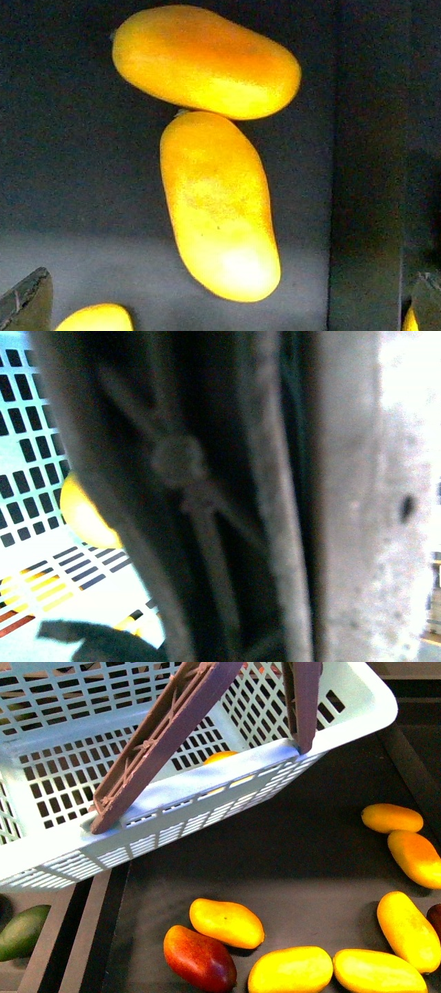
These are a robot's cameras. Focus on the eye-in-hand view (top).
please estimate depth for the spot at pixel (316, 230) 30.9 cm
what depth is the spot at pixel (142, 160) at 29.4 cm
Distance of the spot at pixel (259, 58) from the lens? 26.9 cm
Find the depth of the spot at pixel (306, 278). 30.3 cm
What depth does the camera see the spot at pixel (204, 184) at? 25.1 cm
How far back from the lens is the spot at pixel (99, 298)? 27.8 cm
